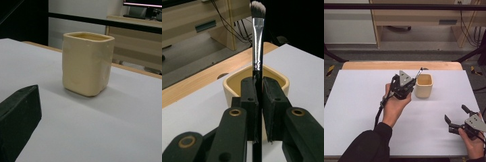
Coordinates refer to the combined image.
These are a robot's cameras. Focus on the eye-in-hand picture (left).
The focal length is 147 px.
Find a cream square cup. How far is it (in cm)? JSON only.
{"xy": [87, 67], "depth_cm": 25.5}
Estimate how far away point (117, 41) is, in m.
1.529
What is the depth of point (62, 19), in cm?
163.7
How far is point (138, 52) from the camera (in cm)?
146.3
